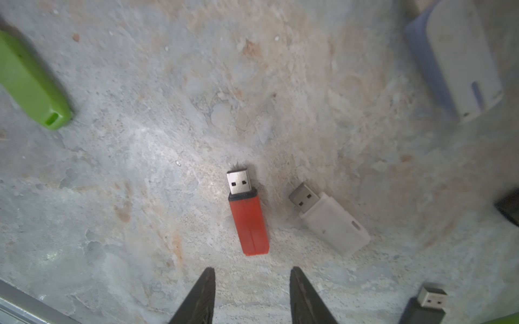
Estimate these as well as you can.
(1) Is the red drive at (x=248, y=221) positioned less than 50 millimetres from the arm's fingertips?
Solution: yes
